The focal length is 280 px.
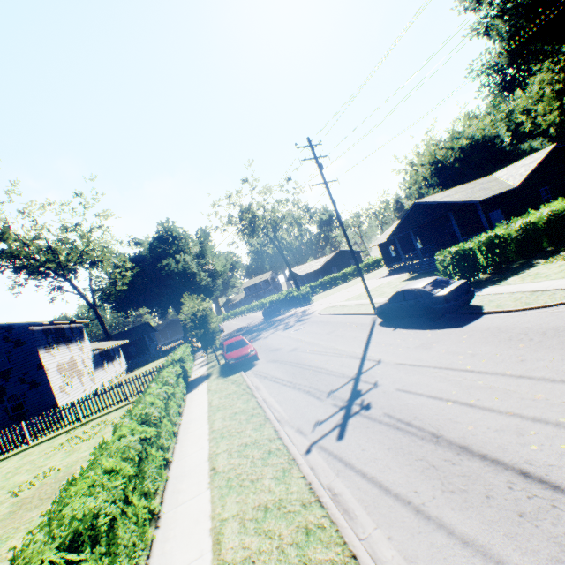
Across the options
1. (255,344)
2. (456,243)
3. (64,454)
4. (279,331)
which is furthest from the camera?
(456,243)

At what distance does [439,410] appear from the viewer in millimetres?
6227

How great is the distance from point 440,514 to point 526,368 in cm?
437

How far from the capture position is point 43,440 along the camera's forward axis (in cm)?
1842

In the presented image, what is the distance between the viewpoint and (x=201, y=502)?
605 centimetres

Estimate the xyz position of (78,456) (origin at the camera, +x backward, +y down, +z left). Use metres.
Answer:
(-12.56, 7.75, 9.09)

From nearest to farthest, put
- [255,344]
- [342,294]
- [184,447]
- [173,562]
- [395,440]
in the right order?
[173,562] < [395,440] < [184,447] < [255,344] < [342,294]

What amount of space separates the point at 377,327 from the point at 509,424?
9.77 m

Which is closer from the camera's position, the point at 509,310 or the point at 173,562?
the point at 173,562

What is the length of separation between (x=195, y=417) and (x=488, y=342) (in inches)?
427

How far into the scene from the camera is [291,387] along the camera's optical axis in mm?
11023

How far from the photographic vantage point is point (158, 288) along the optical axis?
55969mm

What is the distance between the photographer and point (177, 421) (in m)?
10.9

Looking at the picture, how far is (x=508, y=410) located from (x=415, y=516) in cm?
293

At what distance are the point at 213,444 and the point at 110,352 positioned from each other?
1418 inches

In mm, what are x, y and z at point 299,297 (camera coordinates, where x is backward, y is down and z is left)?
(-41781, 2154, -2546)

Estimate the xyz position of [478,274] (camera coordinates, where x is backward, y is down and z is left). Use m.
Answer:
(-16.80, -0.45, -11.68)

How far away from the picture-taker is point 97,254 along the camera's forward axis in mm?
41344

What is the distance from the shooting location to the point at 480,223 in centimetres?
2734

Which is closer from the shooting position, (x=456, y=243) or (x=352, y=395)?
(x=352, y=395)

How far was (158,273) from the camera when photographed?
194ft

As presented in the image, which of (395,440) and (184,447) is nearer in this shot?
(395,440)

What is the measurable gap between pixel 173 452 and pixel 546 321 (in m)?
12.0
